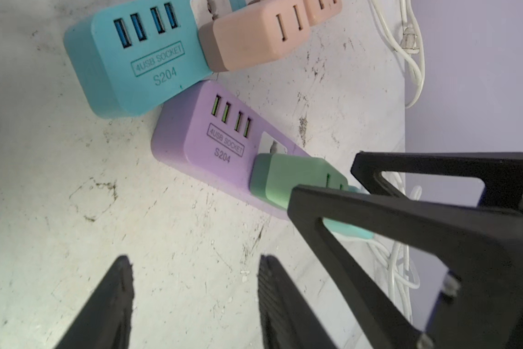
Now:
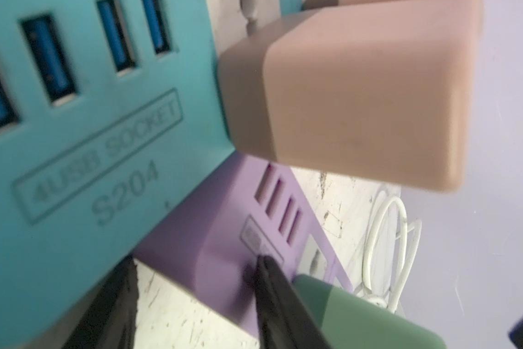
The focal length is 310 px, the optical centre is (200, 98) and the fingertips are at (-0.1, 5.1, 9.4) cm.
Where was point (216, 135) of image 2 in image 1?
[200, 62]
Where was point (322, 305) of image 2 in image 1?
[272, 160]
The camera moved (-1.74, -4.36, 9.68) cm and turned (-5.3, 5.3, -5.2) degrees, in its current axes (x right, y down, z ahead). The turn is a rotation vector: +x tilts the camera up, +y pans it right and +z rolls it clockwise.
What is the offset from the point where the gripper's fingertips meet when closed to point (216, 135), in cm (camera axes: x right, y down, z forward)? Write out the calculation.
Match in image 1: (200, 62)
Lens distortion: small, but non-square pixels can throw off triangulation
Depth by eye ≈ 7.6 cm
Right of the camera = (x - centre x) * depth / focal length = (216 - 200) * 7.6 / 310 = 0.4 cm
Down from the camera = (y - centre y) * depth / focal length = (135 - 98) * 7.6 / 310 = 0.9 cm
From the fingertips = (right, down, depth) - fingertips = (0.4, 0.9, 7.6) - (-0.1, 5.1, 9.4) = (0.5, -4.2, -1.8) cm
Between the fingers? no
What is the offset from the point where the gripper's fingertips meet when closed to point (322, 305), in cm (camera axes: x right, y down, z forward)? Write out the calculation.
Match in image 1: (272, 160)
Lens distortion: small
Corrected for the turn = (272, 160) rotated by (5.3, -5.3, 5.2) degrees = (237, 135)
Disparity in y = 135 - 305 = -170 px
Pixels from centre = 135 - 98 = 37 px
Depth = (focal length * move down - pixels from centre * move ahead) / disparity = (310 * (-4.36) - 37 * 9.68) / (-170) = (-1351.6 - 358.16) / (-170) = -1709.76 / (-170) = 10.1 cm
Right of the camera ≈ 4.0 cm
Down from the camera ≈ 6.3 cm
From the fingertips = (right, down, depth) - fingertips = (4.0, 6.3, 10.1) - (-0.1, 5.1, 9.4) = (4.1, 1.2, 0.7) cm
Between the fingers? maybe
